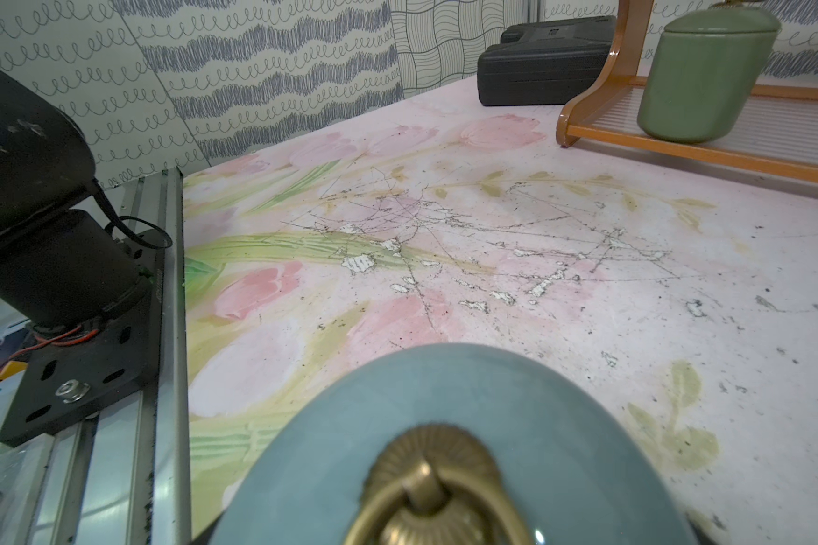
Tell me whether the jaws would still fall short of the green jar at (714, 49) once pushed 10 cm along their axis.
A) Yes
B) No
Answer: A
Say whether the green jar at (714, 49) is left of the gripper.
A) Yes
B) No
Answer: B
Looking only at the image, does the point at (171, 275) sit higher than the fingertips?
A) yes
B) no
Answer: A
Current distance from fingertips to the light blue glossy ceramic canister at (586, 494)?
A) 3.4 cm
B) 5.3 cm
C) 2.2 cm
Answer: B
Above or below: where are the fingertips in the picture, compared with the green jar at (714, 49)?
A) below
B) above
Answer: A
